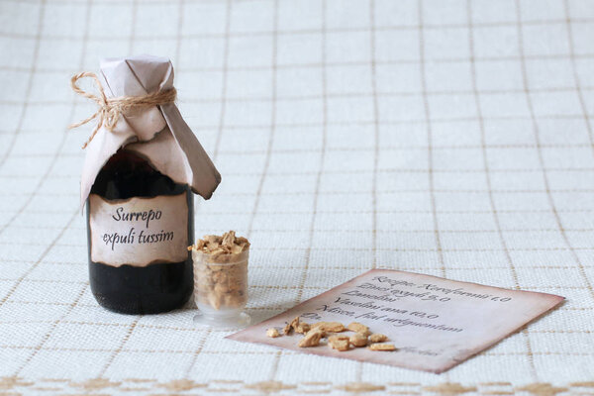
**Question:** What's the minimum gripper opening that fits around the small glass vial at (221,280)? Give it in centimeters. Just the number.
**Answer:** 2.7

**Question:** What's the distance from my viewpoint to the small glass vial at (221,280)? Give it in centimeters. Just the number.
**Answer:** 66.0

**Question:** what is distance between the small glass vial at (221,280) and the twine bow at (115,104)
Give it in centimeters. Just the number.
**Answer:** 10.6

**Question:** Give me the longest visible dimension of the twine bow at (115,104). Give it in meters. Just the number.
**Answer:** 0.056

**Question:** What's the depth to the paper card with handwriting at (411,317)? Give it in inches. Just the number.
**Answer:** 26.6

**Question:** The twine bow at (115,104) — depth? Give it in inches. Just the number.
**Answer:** 26.0

